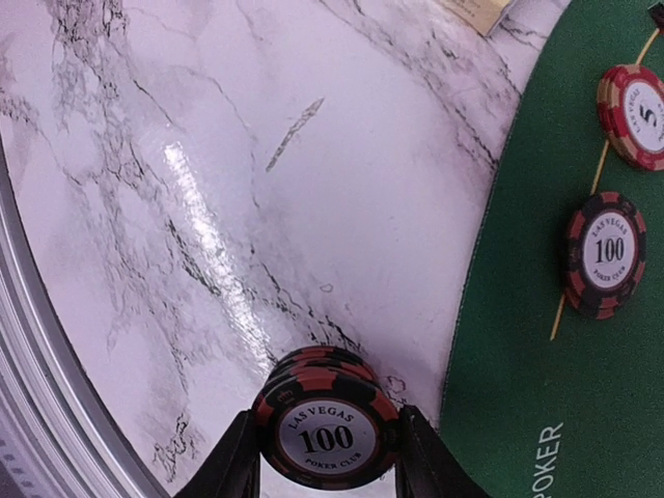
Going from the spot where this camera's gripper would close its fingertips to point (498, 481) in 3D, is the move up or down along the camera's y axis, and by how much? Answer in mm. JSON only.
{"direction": "down", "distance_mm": 44}

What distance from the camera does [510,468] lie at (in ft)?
0.363

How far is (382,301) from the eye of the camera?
0.110 meters

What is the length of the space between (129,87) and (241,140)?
0.052m

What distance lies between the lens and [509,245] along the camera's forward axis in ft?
0.340

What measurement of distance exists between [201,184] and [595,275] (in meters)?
0.134

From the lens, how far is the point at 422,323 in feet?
0.361

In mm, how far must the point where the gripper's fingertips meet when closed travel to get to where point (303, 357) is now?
23

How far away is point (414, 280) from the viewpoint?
0.109 meters

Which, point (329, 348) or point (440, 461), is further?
point (329, 348)

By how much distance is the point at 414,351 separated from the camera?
0.364 ft

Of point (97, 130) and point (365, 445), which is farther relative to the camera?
point (97, 130)

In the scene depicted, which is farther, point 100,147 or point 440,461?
point 100,147

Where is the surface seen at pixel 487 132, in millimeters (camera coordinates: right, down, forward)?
(52, -37, 103)

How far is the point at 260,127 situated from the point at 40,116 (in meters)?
0.103

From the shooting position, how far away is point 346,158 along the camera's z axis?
107 millimetres

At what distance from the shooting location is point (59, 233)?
117 mm

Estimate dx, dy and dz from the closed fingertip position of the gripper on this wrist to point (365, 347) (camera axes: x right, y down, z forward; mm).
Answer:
(12, -19, 18)

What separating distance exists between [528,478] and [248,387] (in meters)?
0.122

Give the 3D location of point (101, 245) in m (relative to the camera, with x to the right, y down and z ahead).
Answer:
(-0.083, 0.000, 0.116)

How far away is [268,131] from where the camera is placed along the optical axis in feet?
0.353

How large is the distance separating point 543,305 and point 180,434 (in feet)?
0.469

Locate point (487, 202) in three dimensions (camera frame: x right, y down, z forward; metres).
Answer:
(0.052, -0.014, 0.105)

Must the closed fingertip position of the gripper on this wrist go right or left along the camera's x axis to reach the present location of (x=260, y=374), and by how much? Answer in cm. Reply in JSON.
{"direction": "left", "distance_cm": 2.2}
